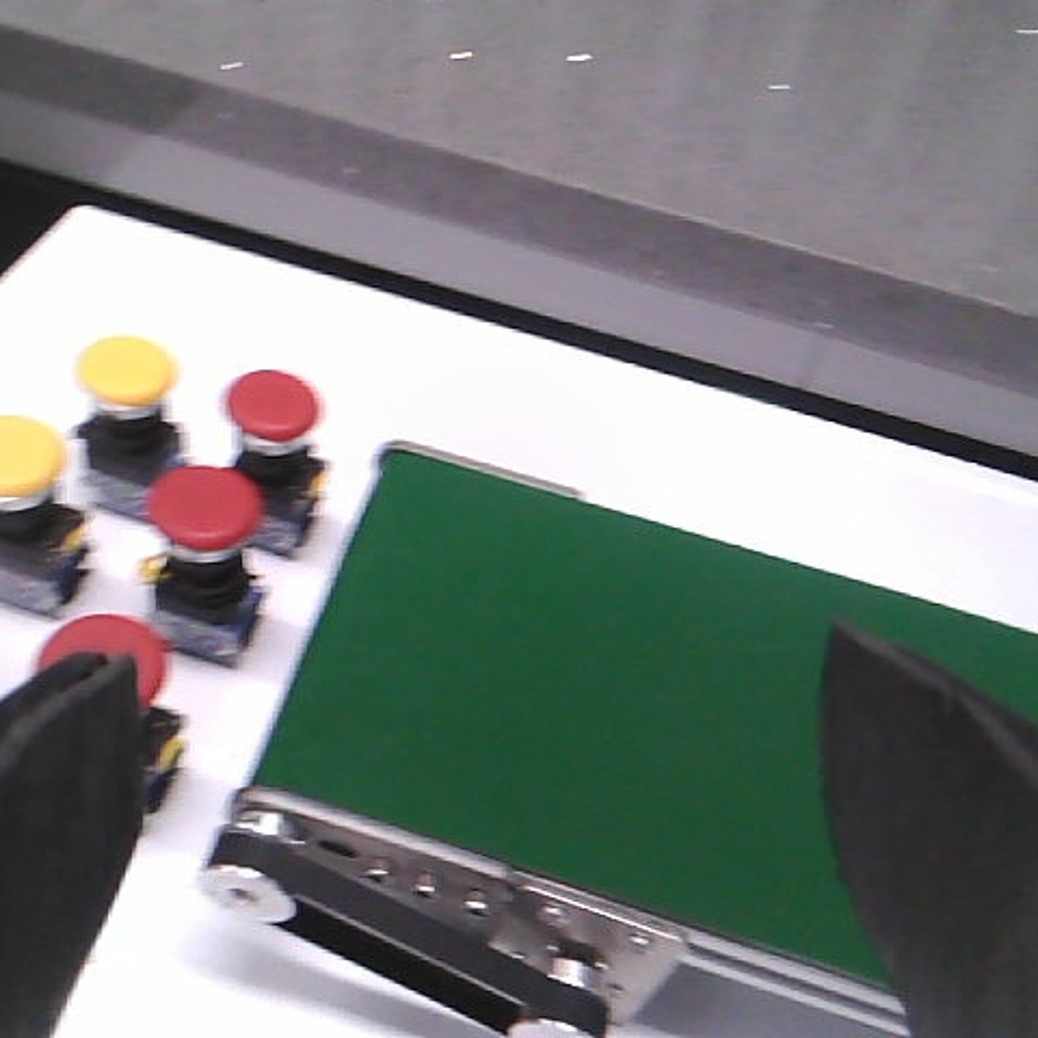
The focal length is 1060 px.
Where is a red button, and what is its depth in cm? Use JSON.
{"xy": [273, 405], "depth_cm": 40.1}
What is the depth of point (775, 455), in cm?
54.8
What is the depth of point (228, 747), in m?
0.380
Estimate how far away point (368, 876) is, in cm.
29.8
